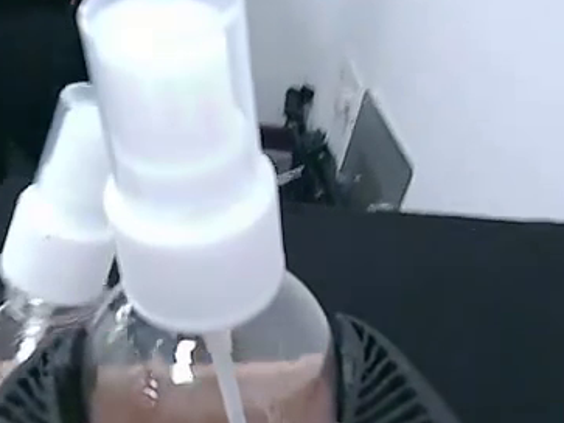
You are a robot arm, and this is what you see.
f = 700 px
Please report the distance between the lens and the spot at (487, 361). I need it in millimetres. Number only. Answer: 315
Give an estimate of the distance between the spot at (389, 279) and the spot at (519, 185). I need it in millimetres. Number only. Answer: 493
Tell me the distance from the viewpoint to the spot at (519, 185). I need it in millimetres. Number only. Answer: 790
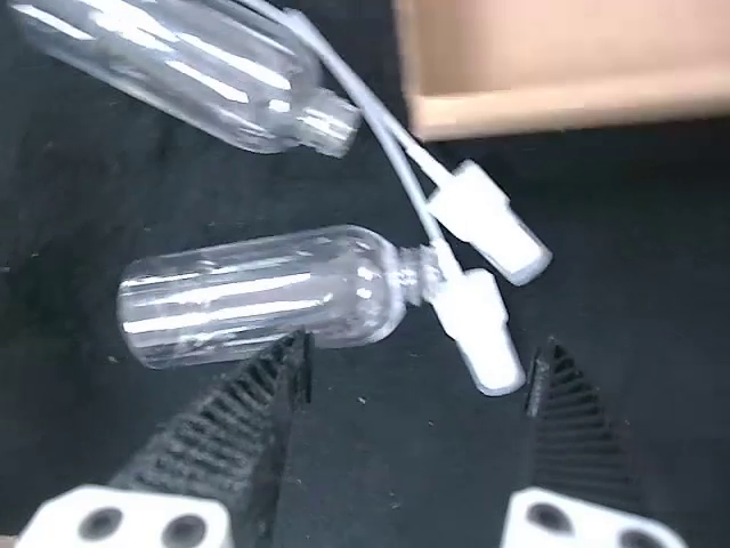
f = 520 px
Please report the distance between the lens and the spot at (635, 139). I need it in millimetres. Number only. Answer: 185
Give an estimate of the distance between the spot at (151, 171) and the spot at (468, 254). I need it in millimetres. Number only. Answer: 126
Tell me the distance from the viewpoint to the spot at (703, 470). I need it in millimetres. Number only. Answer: 210
